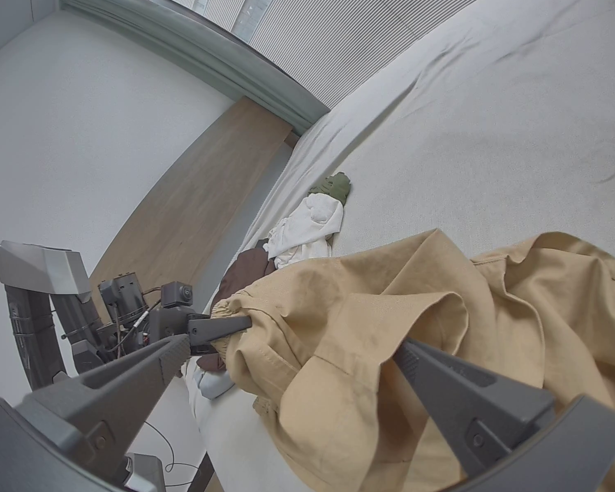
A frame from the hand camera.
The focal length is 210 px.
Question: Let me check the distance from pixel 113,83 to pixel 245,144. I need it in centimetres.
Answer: approx 91.7 centimetres

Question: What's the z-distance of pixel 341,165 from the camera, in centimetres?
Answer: It's roughly 53.0 centimetres from the lens.

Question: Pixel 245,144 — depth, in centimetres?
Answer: 106.3 centimetres.

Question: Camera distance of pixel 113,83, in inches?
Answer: Estimated at 27.7 inches.

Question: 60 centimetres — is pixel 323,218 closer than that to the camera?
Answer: Yes.

